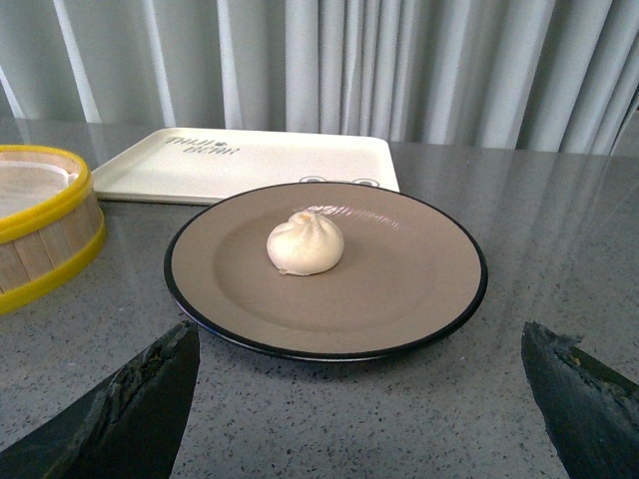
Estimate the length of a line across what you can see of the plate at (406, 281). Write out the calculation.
True size ≈ 21.2 cm
Edge pixels: (165, 271), (486, 271)
Size in the image = 486 − 165 = 321 px
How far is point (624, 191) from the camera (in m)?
0.52
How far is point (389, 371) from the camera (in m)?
0.25
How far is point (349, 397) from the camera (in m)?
0.23
